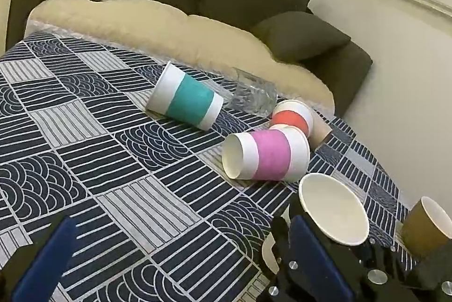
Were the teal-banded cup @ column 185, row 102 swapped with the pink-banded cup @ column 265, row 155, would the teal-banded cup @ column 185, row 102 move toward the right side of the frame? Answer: yes
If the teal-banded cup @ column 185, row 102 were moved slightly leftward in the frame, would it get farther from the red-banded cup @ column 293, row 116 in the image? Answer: yes
